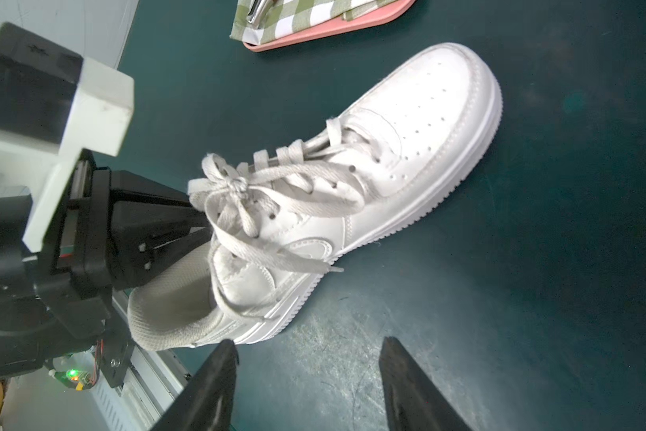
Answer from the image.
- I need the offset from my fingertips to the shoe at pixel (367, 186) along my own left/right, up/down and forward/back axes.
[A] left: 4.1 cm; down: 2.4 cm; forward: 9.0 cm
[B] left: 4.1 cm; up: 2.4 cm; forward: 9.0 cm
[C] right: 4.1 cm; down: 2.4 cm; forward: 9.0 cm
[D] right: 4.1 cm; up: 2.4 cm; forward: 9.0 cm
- D
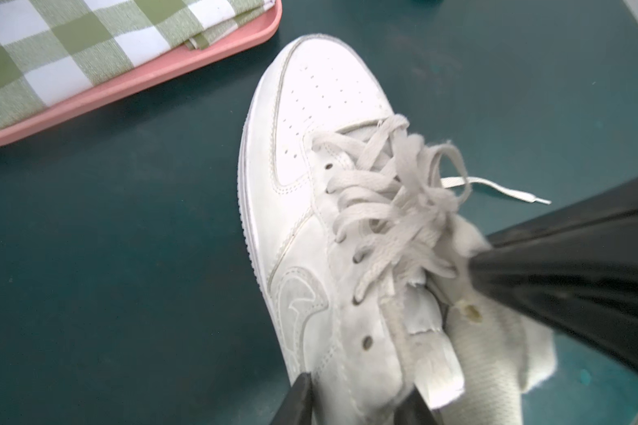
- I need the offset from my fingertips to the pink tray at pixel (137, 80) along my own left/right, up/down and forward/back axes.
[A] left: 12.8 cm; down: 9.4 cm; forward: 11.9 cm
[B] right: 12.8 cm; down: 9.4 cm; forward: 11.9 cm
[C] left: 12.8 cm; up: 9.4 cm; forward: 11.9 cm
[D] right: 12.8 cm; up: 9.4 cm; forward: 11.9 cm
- C
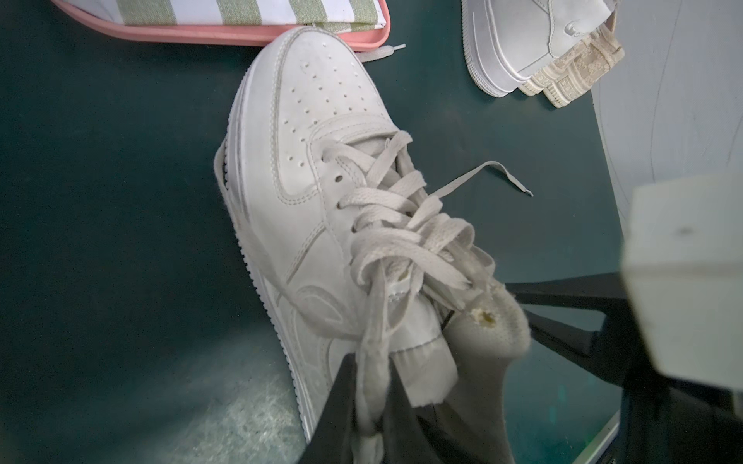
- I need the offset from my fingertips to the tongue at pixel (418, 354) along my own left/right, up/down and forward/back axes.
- right: 1.7 cm; up: 1.1 cm; back: 0.1 cm
